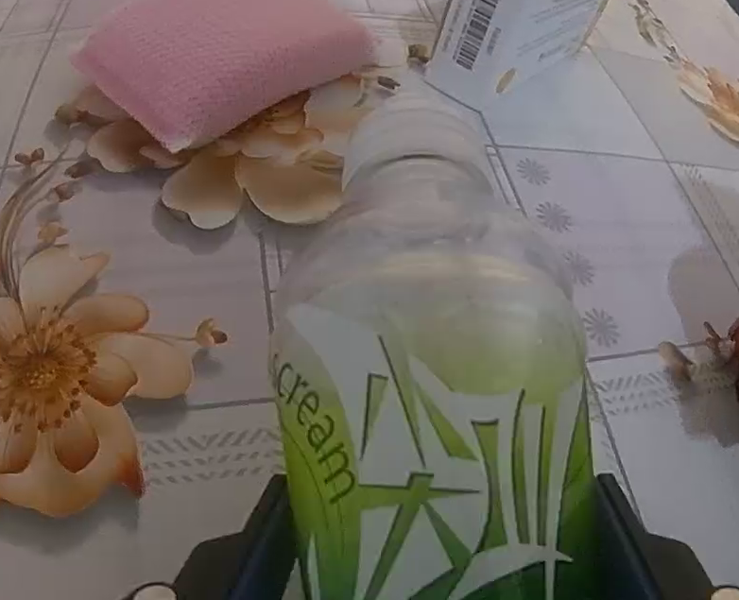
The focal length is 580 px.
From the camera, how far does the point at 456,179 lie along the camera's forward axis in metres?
0.124

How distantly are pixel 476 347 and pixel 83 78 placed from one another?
0.214 metres

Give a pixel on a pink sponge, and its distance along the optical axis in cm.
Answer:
(222, 58), 18.9 cm

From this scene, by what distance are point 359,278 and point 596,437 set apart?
0.107 m

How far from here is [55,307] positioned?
6.16 inches

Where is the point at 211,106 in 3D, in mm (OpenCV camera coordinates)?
(-54, -66, 185)

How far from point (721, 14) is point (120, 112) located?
492 mm

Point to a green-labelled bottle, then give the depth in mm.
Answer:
(435, 431), 84 mm

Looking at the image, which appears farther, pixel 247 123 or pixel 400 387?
pixel 247 123

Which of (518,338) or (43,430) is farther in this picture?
(43,430)

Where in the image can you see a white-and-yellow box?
[534, 6]

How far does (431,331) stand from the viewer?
90 mm

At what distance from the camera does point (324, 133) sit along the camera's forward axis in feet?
0.707

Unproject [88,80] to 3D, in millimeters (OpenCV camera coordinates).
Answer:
(-120, -94, 214)

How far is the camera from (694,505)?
15.4 centimetres

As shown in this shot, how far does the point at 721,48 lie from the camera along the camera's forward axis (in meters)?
0.363

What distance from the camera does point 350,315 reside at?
0.308ft

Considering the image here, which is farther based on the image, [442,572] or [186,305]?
[186,305]

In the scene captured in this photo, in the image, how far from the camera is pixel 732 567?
143 millimetres

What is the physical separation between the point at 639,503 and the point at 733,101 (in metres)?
0.301
